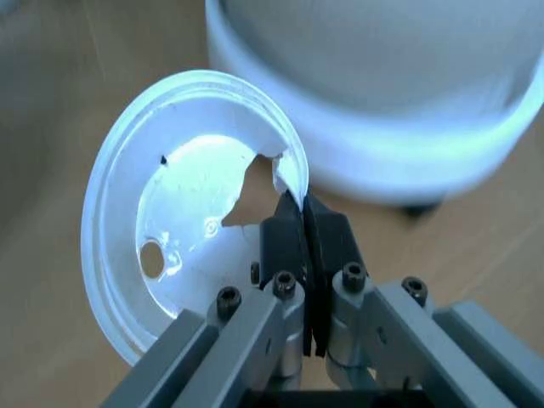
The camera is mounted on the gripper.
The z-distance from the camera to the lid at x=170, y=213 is 0.152 meters.
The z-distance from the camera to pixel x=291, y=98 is 0.241 meters.
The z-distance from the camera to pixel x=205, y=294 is 0.147 meters.
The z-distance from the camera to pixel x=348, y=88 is 0.221 meters.
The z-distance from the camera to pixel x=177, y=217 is 0.153 meters.
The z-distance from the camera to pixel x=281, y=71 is 0.238 meters.
